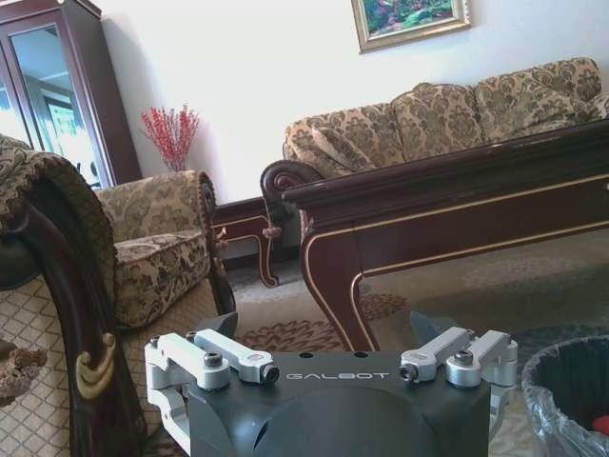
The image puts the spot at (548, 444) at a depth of 1 ft.
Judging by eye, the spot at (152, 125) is 8 ft from the camera.
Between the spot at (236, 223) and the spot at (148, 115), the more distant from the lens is the spot at (148, 115).
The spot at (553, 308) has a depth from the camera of 4 ft.
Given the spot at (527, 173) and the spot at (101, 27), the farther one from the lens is the spot at (101, 27).
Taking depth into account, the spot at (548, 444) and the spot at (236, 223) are 6 ft apart.
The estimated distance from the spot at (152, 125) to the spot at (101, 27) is 3 ft.
